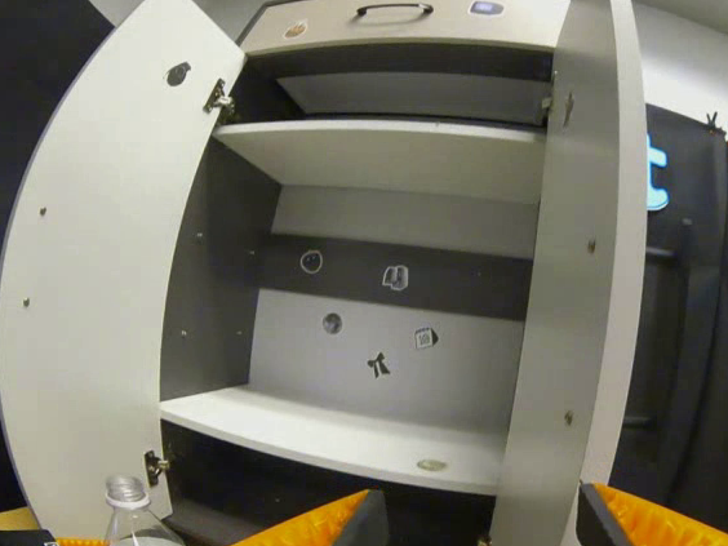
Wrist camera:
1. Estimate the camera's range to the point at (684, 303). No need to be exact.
0.82 m
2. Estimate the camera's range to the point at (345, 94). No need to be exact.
0.70 m
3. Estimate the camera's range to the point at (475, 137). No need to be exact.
0.46 m
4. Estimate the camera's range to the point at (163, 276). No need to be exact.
0.52 m
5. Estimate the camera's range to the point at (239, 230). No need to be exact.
0.68 m
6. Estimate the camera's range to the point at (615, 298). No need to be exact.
0.15 m
